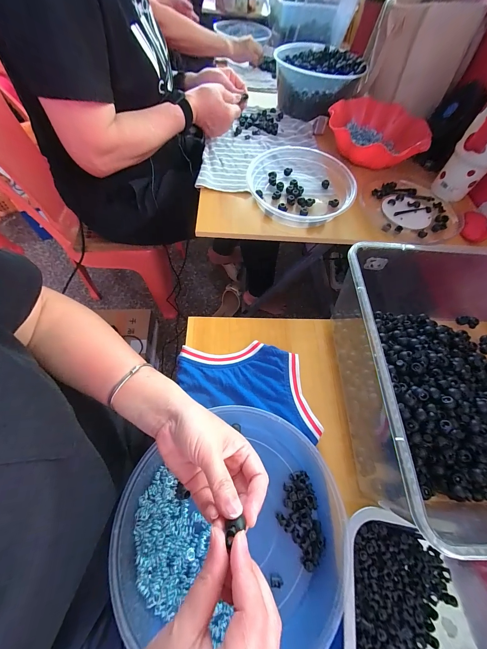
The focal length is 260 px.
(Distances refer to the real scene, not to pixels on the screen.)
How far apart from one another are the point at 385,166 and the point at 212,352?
646mm

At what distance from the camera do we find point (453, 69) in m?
0.708

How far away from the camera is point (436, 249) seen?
49.4 cm

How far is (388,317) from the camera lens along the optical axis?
1.405 ft

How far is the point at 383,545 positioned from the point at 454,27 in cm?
116.4

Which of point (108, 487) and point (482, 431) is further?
point (482, 431)

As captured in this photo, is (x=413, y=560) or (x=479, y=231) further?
(x=479, y=231)

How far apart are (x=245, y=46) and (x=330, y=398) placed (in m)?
1.464

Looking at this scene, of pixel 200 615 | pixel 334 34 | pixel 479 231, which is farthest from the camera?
pixel 334 34

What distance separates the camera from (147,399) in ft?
0.839

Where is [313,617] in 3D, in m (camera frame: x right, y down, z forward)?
(0.065, 0.274, 0.239)

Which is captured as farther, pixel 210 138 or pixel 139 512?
pixel 210 138

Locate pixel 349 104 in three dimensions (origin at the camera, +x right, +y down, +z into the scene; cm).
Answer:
(29.3, -61.1, 70.9)

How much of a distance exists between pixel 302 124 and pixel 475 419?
0.777m

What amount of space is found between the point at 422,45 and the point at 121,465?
3.888 ft

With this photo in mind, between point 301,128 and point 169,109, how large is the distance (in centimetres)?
38.2

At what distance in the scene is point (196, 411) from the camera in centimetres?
25.3

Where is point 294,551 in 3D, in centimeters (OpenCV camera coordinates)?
(5.6, 25.1, 28.3)

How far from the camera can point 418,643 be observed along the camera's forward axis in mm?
253

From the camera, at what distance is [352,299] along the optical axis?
39.5cm

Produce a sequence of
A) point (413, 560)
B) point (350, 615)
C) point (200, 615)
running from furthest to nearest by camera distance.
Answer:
point (413, 560) > point (350, 615) > point (200, 615)

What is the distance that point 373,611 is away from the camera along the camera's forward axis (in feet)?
0.835

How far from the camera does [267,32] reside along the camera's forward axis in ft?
4.504
